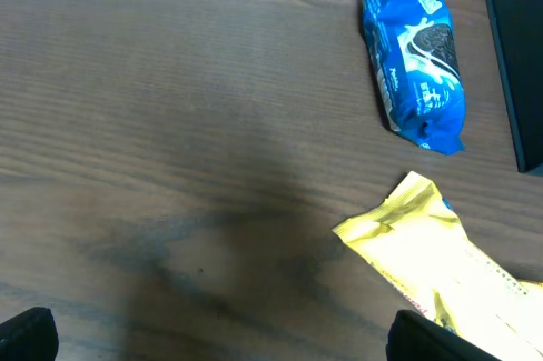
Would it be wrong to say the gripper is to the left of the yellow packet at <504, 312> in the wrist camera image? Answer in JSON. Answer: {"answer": "no"}
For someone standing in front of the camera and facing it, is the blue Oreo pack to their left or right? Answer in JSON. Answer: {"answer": "left"}
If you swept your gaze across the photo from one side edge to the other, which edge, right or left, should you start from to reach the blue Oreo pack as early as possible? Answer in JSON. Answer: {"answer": "right"}
